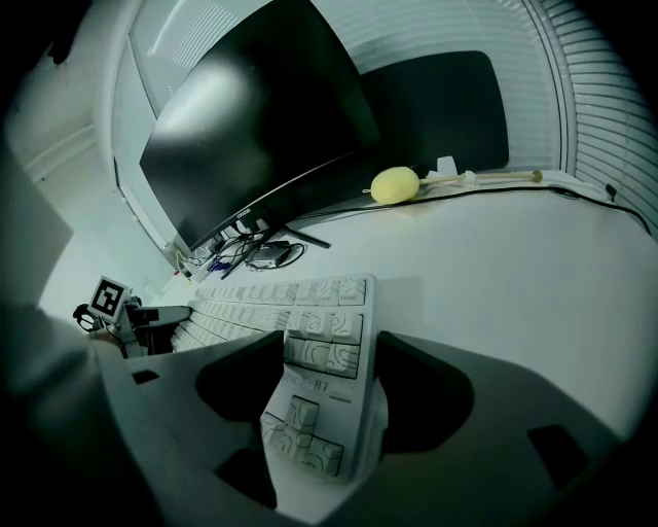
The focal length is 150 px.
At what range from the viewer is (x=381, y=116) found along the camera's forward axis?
0.229m

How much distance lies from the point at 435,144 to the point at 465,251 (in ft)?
0.776

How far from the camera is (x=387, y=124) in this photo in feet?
0.770

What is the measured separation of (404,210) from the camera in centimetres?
25.6

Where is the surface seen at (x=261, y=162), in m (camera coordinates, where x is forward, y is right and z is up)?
(0.247, -0.124, 0.174)

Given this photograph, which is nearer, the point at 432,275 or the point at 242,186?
the point at 432,275

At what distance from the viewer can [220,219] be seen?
33.6cm

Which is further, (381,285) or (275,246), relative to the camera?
(275,246)

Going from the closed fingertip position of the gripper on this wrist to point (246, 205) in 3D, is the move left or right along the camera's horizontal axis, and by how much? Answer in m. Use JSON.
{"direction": "left", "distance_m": 0.172}

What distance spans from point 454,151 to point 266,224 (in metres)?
0.558

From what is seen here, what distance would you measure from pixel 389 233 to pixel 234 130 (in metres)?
0.332

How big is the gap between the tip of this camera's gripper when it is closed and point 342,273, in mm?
113

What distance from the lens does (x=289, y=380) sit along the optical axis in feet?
0.259

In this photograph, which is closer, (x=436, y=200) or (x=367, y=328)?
(x=367, y=328)

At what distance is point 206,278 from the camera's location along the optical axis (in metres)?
0.479

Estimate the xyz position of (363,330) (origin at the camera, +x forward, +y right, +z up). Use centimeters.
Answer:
(7.4, 1.8, -3.8)

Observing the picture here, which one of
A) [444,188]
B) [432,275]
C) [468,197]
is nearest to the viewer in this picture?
[432,275]

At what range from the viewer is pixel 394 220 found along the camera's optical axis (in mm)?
247

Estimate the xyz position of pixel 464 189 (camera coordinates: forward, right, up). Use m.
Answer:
(0.220, 0.250, 0.124)

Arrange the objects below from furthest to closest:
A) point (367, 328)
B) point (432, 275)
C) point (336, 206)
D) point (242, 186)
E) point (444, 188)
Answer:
point (336, 206)
point (242, 186)
point (444, 188)
point (432, 275)
point (367, 328)

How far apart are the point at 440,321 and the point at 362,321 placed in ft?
0.303

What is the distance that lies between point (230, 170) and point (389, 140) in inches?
12.71

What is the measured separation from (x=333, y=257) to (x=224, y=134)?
0.315 m

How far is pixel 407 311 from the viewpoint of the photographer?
0.136 m

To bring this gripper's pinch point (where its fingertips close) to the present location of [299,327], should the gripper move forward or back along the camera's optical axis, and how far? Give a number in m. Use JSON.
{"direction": "back", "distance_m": 0.020}

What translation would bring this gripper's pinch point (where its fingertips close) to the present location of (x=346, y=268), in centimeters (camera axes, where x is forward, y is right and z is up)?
(10.9, 3.2, 3.7)

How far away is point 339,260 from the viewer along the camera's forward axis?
23.3 centimetres
